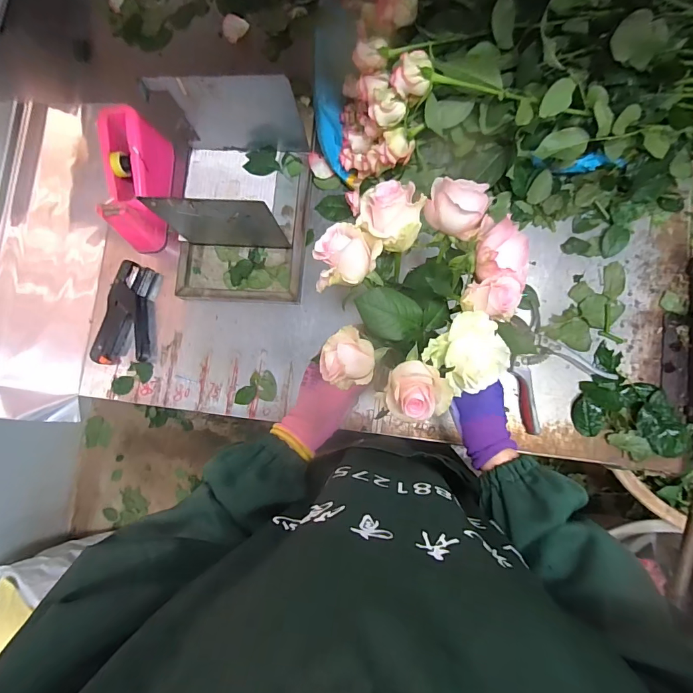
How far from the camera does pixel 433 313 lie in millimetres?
441

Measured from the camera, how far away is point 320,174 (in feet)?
2.284

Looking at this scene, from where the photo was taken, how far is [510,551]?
29.8 centimetres

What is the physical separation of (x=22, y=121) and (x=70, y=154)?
13.4cm

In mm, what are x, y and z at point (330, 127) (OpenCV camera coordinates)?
(-27, -369, 691)

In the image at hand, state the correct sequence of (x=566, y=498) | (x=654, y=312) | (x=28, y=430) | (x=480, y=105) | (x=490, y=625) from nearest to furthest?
1. (x=490, y=625)
2. (x=566, y=498)
3. (x=480, y=105)
4. (x=654, y=312)
5. (x=28, y=430)

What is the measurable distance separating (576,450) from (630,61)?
55.4 centimetres

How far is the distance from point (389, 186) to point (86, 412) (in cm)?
145.1

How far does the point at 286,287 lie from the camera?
0.672 m

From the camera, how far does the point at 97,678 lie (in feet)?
0.618

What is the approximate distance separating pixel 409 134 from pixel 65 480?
1501mm

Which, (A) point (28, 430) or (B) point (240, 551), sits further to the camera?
(A) point (28, 430)

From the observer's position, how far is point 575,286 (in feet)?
2.106

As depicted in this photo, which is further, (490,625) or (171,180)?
(171,180)

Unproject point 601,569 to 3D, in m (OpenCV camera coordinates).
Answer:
(0.217, 0.190, 0.349)

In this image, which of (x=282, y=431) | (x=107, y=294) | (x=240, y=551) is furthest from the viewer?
(x=107, y=294)

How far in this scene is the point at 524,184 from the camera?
63.3cm

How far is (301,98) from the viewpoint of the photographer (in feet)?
2.367

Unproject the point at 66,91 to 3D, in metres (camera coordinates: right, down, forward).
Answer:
(-0.691, -0.629, 1.011)

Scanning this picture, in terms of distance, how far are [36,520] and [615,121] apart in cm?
173.5

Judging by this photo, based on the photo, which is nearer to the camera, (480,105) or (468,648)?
(468,648)

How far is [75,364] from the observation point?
27.80 inches

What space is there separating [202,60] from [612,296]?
0.833 metres
